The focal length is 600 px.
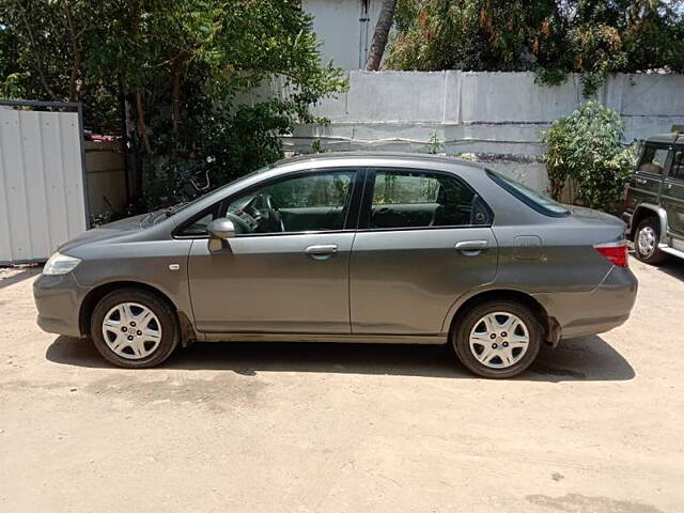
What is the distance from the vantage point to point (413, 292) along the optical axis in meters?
4.41

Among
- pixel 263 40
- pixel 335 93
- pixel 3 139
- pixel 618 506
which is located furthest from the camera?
pixel 335 93

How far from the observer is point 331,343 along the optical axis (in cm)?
530

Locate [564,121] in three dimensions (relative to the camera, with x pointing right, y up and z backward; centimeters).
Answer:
(379, 230, -1016)

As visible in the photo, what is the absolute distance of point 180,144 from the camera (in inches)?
387

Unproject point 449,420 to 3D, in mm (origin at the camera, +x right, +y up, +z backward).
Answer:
(706, -1078, -3924)

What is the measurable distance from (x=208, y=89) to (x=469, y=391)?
6977mm

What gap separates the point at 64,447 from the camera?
3553 millimetres

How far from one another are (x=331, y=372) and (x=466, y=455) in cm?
143

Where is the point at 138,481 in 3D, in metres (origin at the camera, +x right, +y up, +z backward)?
(-1.09, -1.21, -3.21)

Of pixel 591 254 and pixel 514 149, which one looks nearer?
pixel 591 254

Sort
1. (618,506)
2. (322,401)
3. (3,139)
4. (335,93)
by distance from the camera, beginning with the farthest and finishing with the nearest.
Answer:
(335,93), (3,139), (322,401), (618,506)

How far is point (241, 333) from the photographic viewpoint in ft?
15.1

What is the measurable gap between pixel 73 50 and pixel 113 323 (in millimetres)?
5975

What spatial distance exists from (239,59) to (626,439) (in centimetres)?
704

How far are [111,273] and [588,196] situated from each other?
26.1 feet

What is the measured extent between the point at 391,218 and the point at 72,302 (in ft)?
8.25

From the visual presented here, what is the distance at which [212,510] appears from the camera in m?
2.98

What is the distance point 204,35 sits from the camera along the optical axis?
8.00 m

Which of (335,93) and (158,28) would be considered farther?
(335,93)

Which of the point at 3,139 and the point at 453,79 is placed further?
the point at 453,79

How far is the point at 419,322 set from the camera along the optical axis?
14.7ft

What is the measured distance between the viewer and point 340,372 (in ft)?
15.3
